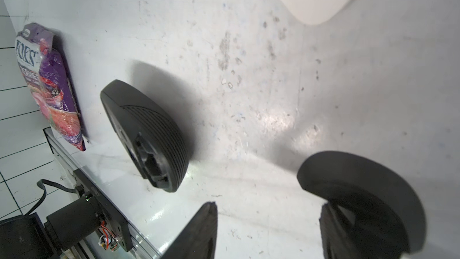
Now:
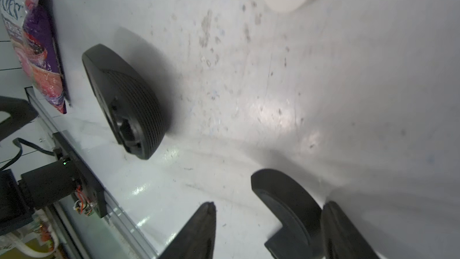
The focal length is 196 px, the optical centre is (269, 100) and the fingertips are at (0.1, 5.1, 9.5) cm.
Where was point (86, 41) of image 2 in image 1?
[101, 78]
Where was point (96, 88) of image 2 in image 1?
[116, 124]
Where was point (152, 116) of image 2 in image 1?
[175, 145]
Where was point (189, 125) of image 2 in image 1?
[214, 150]
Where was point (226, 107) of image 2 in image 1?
[253, 129]
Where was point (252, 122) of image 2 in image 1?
[284, 141]
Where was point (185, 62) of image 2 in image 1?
[205, 87]
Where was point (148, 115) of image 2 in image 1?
[171, 145]
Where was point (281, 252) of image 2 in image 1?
out of view
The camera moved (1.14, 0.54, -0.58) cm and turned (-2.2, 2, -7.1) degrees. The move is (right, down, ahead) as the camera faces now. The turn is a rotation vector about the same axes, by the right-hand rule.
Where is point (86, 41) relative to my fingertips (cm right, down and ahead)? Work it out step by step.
In image 1: (101, 78)
Lens distortion: small
Without the rotation = (101, 78) rotated by (2.2, -2, 7.1) degrees = (92, 48)
Disparity in y = 48 − 41 = 7 px, too small to triangulate
Depth ≈ 20.0 cm
Right of the camera ≈ -18.8 cm
Down from the camera ≈ -5.7 cm
Offset = (right, down, depth) − fingertips = (-18.8, -5.7, 20.0) − (0.1, 5.1, 9.5) = (-18.9, -10.8, 10.5) cm
Is that point where the fingertips would close? no
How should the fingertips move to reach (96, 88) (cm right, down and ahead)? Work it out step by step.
In image 1: (116, 124)
Lens distortion: small, but non-square pixels can throw off triangulation
Depth ≈ 13.6 cm
Right of the camera = (x − centre x) × depth ÷ focal length = (96 − 269) × 13.6 ÷ 196 = -12.0 cm
Down from the camera = (y − centre y) × depth ÷ focal length = (88 − 100) × 13.6 ÷ 196 = -0.8 cm
Offset = (right, down, depth) − fingertips = (-12.0, -0.8, 13.6) − (0.1, 5.1, 9.5) = (-12.1, -5.9, 4.1) cm
Is that point where the fingertips would close? no
